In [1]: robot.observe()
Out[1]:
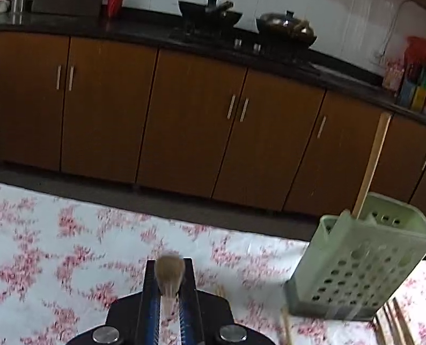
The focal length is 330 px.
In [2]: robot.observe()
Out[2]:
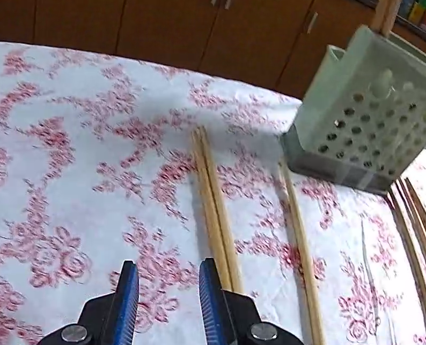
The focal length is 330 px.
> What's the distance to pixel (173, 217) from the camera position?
about 21 centimetres
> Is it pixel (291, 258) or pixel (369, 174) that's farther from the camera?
pixel (369, 174)
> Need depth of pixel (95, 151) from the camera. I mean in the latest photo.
about 23 centimetres
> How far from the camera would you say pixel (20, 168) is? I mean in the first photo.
about 152 centimetres
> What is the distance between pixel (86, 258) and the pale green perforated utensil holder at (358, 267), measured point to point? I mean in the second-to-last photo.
about 29 centimetres
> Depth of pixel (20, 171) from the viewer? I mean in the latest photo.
about 19 centimetres
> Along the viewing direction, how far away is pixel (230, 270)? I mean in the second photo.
about 19 centimetres
